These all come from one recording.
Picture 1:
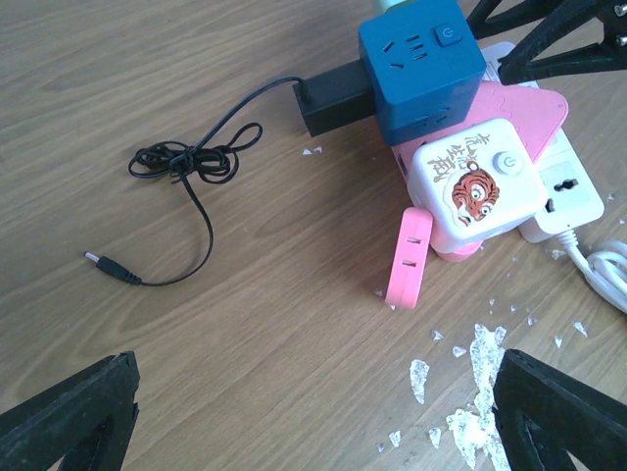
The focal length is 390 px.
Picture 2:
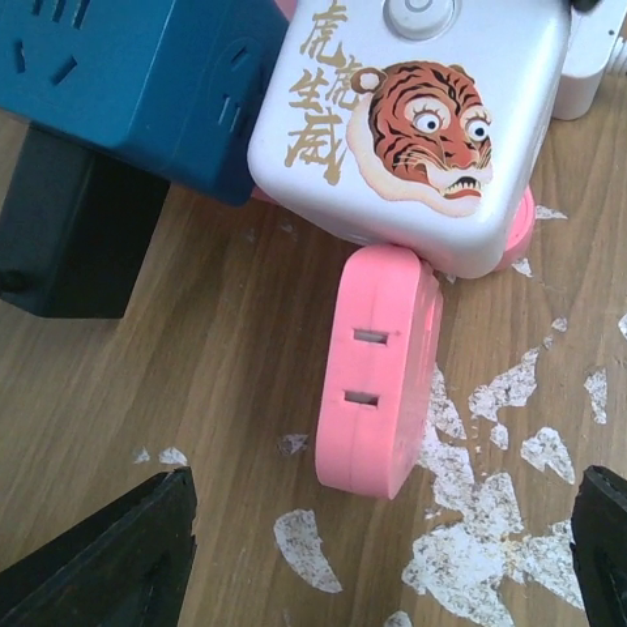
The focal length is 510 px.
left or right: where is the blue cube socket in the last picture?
Left.
